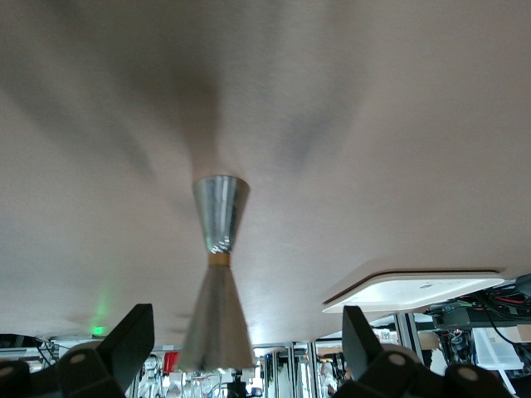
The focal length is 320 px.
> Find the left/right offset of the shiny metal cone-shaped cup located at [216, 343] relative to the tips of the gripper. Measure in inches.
0.6 to the left
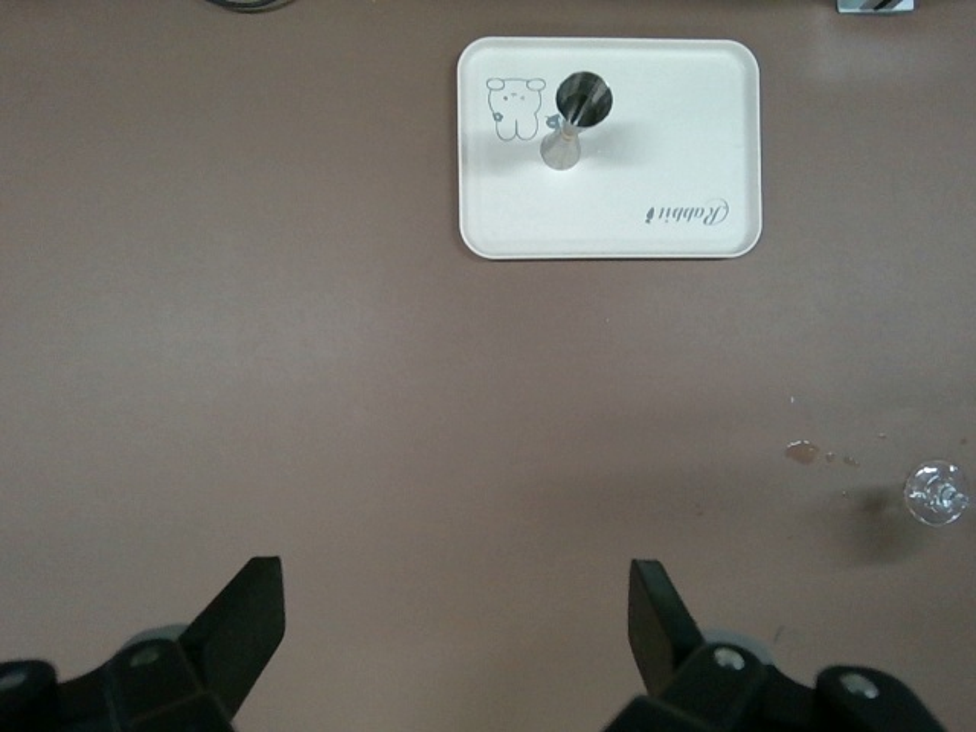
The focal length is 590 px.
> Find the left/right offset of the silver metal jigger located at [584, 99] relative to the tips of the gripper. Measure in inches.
3.4 to the right
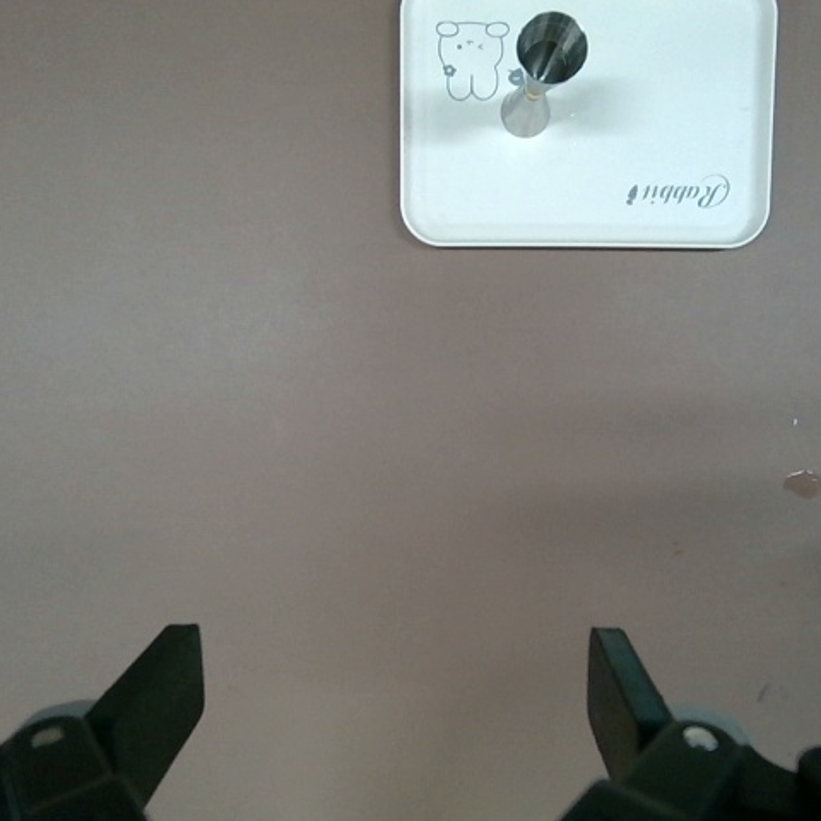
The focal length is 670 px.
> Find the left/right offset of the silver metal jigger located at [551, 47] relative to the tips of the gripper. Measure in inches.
3.4 to the right
